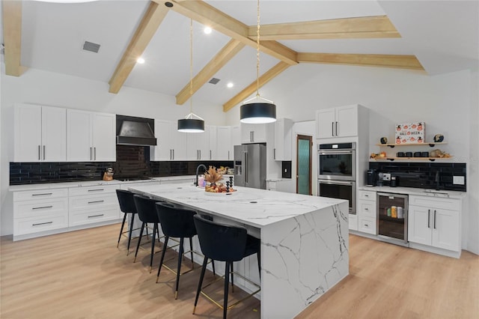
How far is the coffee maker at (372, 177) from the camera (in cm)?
457.4
